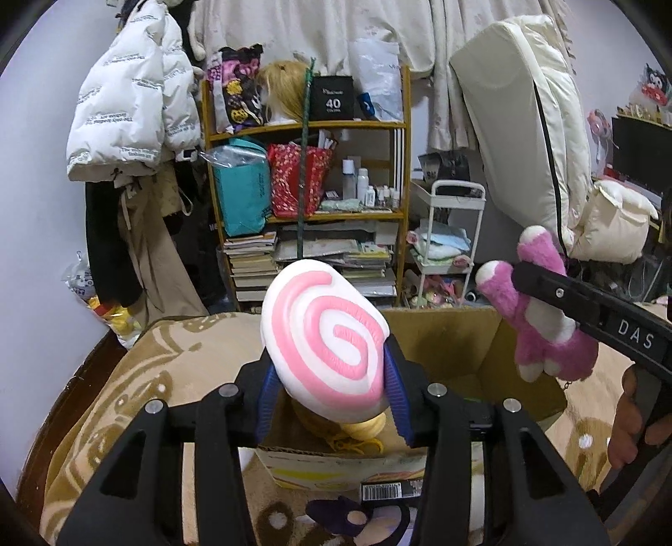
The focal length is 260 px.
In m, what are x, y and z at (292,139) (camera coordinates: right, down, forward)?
(-0.135, -0.457, 0.787)

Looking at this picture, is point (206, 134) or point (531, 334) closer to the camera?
point (531, 334)

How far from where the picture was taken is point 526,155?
20.72 inches

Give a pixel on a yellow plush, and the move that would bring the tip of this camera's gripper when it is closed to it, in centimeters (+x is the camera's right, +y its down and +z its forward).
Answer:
(357,432), offset (2.4, 11.3, 7.7)

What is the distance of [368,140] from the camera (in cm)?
100.0

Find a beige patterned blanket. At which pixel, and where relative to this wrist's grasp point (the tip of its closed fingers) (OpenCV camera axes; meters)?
[167, 365], offset (-0.243, 0.101, 0.179)

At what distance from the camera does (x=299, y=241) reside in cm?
81.1

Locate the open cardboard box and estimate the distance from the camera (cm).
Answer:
(444, 344), 26.0 cm

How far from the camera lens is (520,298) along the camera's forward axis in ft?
0.42

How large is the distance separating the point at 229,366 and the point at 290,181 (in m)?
0.65

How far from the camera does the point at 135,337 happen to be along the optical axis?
79.7 centimetres

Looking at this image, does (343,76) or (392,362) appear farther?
(343,76)

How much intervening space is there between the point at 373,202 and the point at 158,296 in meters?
0.91

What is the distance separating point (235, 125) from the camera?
72.1 cm

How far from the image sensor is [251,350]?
0.35m

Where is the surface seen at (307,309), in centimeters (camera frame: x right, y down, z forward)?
(-1.0, 1.5, 10.8)

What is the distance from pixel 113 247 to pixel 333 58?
1.01 meters

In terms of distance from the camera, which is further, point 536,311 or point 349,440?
point 349,440

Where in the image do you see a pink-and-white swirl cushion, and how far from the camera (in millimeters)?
(323,344), 100 millimeters

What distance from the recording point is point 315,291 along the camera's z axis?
4.53 inches

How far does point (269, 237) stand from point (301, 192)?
0.697 feet
